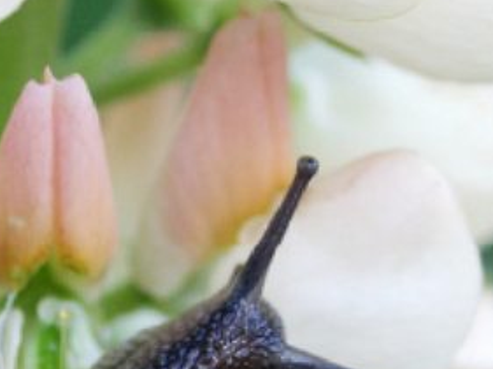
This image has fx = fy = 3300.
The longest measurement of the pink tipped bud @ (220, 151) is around 16 millimetres.
